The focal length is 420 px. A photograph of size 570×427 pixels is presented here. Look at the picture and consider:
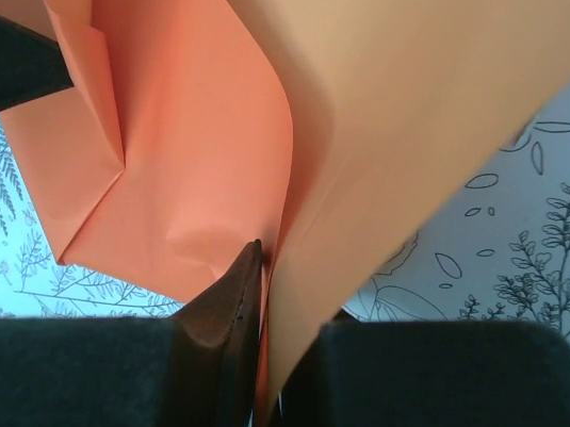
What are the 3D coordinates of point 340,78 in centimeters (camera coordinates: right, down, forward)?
(1.8, -4.3, 13.3)

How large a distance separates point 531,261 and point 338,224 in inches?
2.27

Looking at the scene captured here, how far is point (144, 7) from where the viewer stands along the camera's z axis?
162 millimetres

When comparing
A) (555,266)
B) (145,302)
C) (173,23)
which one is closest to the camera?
(555,266)

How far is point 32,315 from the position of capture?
0.915 ft

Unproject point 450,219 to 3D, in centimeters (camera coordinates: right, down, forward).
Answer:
(5.0, 0.2, 12.9)

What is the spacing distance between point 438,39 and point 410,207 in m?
0.05

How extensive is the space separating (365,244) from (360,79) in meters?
0.05

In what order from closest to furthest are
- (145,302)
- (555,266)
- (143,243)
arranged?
(555,266)
(143,243)
(145,302)

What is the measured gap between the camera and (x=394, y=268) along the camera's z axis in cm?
14.1

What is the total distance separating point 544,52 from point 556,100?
1.3 cm

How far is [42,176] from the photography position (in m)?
0.21

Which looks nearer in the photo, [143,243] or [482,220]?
[482,220]

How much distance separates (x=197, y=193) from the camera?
0.555 feet

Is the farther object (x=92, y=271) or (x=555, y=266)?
(x=92, y=271)

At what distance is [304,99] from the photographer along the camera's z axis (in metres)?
0.14

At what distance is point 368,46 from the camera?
4.99 inches

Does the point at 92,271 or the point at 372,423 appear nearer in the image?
the point at 372,423

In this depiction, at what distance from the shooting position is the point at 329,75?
134 mm

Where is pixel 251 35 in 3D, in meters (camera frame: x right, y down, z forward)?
(-0.012, -0.063, 0.146)

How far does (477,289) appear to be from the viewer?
0.423ft

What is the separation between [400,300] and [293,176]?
0.184ft

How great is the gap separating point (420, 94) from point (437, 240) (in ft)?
0.15
